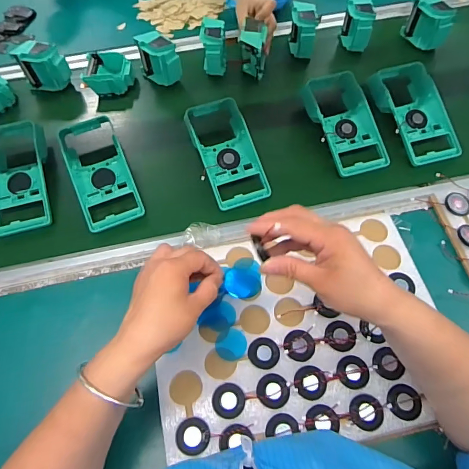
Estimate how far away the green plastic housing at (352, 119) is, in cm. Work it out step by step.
Opposite edges: (324, 76), (363, 173)
True size ≈ 16.5 cm
Size in the image = √((363 − 324)² + (173 − 76)²) = 105 px
Focal length ≈ 380 px
Depth = focal length × true size / size in the image = 380 × 16.5 / 105 = 59.7 cm
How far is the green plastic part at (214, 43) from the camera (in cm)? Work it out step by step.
Opposite edges: (211, 18), (214, 76)
True size ≈ 10.3 cm
Size in the image = √((214 − 211)² + (76 − 18)²) = 58 px
Depth = focal length × true size / size in the image = 380 × 10.3 / 58 = 67.5 cm
